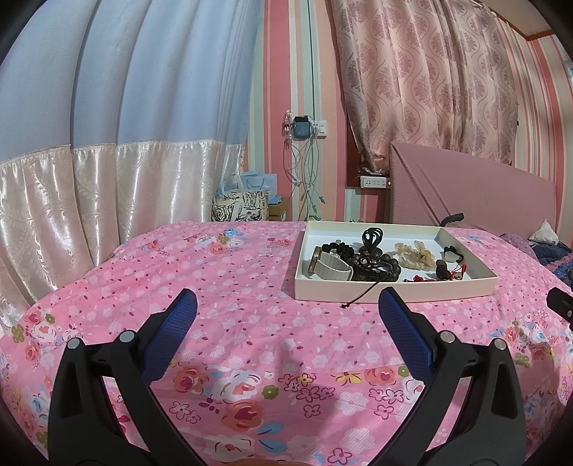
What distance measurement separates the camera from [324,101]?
1022 millimetres

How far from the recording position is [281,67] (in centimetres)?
98.2

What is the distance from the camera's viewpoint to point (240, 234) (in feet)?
1.58

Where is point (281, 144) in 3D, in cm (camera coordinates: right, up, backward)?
(-2.4, 44.8, -113.1)

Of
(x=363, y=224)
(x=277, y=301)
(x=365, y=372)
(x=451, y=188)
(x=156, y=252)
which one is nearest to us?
(x=365, y=372)

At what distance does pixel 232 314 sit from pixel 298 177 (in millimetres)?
1010

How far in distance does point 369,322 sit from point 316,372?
3.71 inches

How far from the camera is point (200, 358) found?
0.18 meters

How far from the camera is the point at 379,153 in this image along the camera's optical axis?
3.604 ft

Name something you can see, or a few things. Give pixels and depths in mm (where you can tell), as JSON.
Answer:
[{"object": "cream scrunchie", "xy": [415, 256], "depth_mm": 350}, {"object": "dark cord", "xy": [360, 296]}, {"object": "bedspread", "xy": [233, 323], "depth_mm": 233}, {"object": "shallow white tray", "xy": [442, 291], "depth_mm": 240}, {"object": "pale strap", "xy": [331, 267]}]

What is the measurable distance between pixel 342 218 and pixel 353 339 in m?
1.05

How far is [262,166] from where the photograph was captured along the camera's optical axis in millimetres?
1179

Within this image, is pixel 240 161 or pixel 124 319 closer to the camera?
pixel 124 319

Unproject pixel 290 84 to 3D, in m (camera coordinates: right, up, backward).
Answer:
(0.026, 0.779, -1.012)

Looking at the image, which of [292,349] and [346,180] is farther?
[346,180]

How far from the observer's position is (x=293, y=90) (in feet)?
3.36

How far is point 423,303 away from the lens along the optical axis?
24.6cm

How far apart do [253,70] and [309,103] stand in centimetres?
38.0
